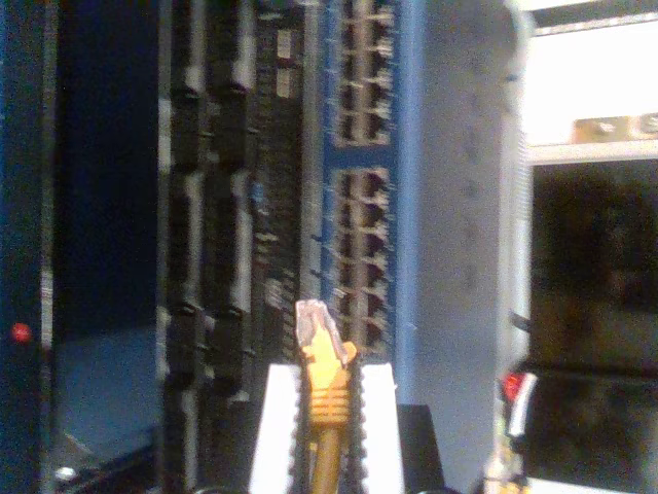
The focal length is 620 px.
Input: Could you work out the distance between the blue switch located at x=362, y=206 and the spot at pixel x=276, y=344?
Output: 3.0 inches
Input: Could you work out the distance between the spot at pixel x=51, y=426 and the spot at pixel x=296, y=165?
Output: 9.5 inches
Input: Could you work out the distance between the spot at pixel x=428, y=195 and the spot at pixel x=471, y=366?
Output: 5.9 inches
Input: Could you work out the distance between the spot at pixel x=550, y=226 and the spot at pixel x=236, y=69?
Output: 26.9 inches
